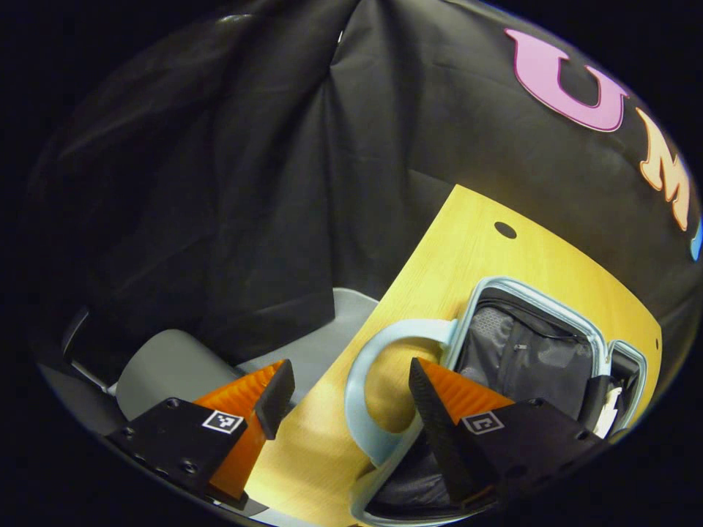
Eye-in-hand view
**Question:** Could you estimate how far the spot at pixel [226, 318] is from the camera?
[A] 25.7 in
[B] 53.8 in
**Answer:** [A]

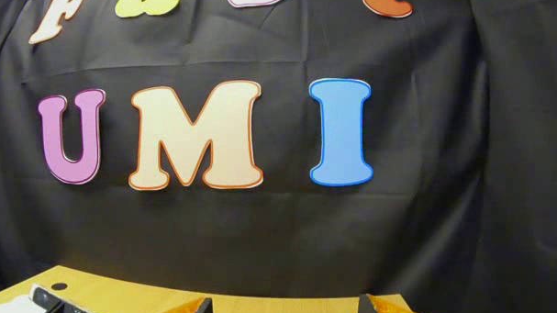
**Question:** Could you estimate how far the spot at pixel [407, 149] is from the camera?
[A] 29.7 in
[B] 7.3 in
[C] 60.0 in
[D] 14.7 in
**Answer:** [A]

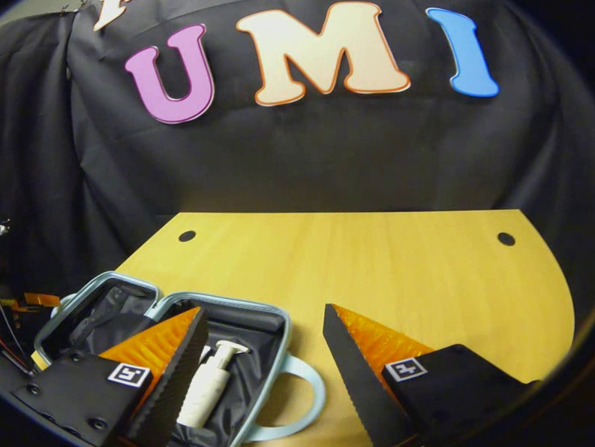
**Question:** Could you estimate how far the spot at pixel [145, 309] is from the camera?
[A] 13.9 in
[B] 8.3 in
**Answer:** [A]

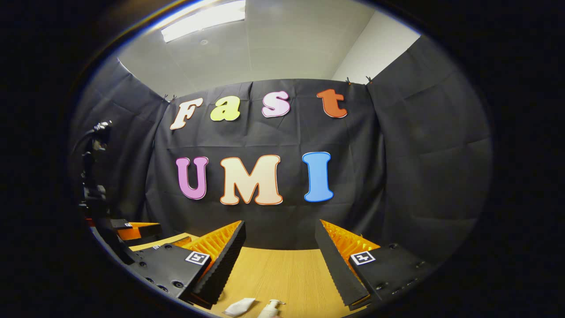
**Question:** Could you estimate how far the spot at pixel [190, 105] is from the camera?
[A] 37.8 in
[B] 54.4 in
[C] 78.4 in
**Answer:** [A]

